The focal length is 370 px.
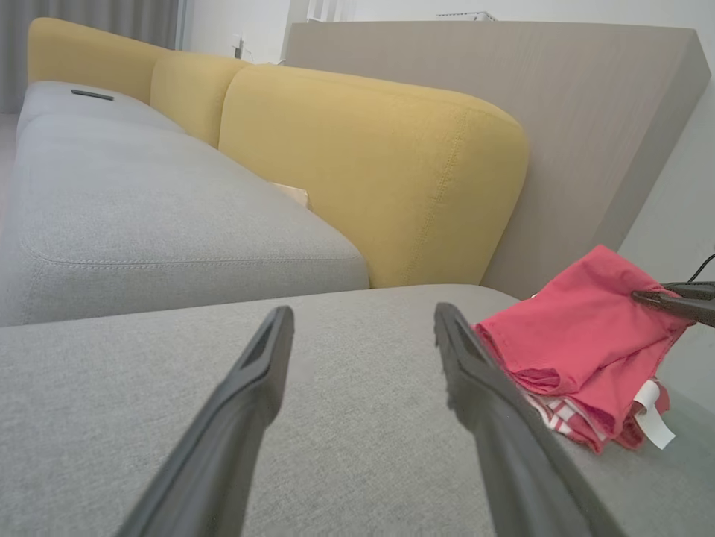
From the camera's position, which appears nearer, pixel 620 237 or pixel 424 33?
pixel 620 237

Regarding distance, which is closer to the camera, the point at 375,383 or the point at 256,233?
the point at 375,383

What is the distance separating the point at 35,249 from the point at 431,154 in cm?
61.5

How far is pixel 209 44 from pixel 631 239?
2.643 meters

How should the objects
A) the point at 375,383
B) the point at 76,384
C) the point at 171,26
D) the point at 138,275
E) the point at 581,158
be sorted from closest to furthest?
the point at 76,384 → the point at 375,383 → the point at 138,275 → the point at 581,158 → the point at 171,26

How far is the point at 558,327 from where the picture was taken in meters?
0.353

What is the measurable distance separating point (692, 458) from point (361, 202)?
0.667 m

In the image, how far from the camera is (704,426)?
1.235 feet

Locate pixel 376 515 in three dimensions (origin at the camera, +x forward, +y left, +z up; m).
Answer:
(0.182, -0.010, -0.129)

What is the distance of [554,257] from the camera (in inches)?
31.67

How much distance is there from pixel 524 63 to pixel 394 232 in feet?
1.710

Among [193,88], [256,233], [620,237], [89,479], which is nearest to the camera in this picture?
[89,479]

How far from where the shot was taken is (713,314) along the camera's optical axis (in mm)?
314

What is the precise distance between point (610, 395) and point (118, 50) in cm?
283.7

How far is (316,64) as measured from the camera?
1.508 m

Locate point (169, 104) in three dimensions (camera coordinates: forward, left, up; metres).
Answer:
(1.936, 0.989, 0.865)

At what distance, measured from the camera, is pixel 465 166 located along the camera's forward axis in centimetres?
68.1

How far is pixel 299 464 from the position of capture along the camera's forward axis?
0.198 meters

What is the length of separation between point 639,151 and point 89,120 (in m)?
1.410

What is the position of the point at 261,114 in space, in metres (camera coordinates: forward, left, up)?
(1.187, 0.309, 0.494)

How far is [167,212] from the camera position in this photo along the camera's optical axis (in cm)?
57.0

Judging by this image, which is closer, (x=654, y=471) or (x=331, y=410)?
(x=331, y=410)

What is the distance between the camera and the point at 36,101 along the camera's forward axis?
4.483 feet
